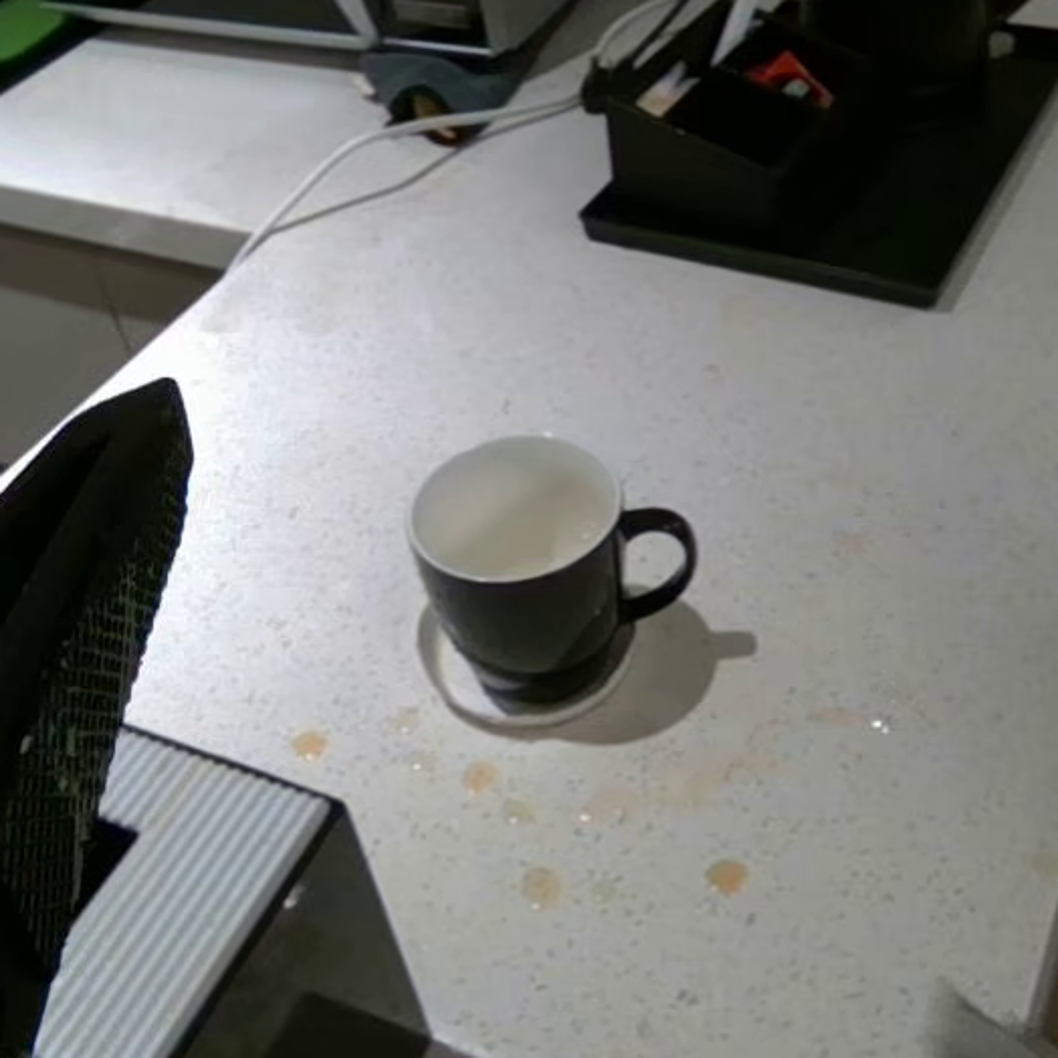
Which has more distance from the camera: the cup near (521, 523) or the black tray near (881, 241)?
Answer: the black tray
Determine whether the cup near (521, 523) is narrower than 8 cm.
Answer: no
